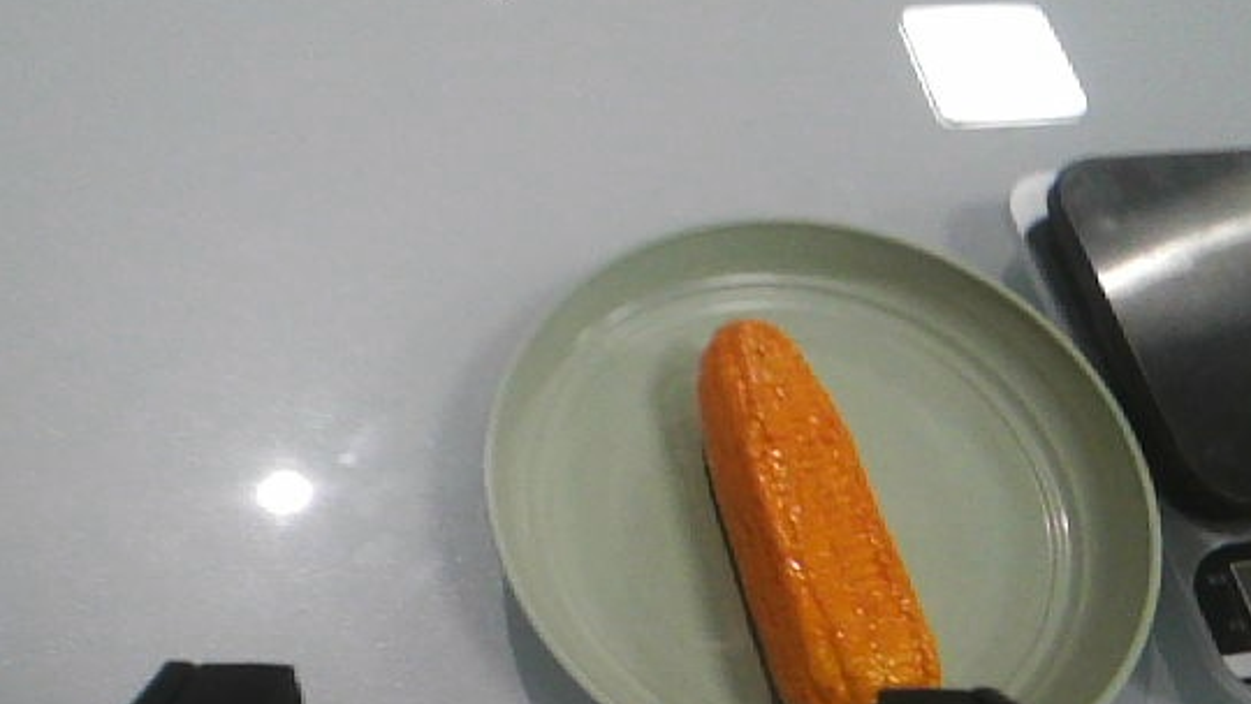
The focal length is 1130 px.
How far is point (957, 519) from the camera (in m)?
0.35
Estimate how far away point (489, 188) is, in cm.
41.2
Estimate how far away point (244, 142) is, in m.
0.41
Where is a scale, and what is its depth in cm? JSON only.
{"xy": [1180, 262], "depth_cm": 37.2}
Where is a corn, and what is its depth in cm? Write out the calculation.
Position in the image: (839, 624)
Edges: (735, 560), (877, 502)
Size in pixels = sqrt((877 - 735)^2 + (560 - 502)^2) = 153 px
Physical size ≈ 4.2 cm
Distance = focal length * physical size / size in pixels = 1130 * 4.2 / 153 = 31.0 cm
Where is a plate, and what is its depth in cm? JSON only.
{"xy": [1004, 466], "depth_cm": 36.2}
